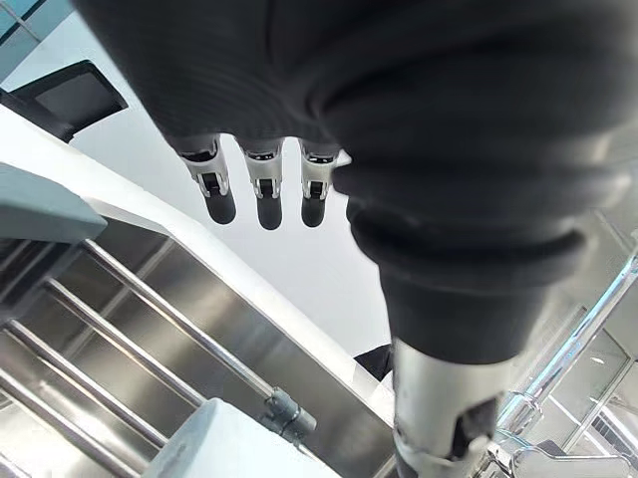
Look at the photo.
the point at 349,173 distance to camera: 6 centimetres.
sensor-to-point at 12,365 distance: 15 centimetres.
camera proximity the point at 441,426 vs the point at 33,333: The point at 441,426.
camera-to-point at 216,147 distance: 12 centimetres.
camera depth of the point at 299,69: 6 centimetres.
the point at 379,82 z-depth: 5 centimetres.
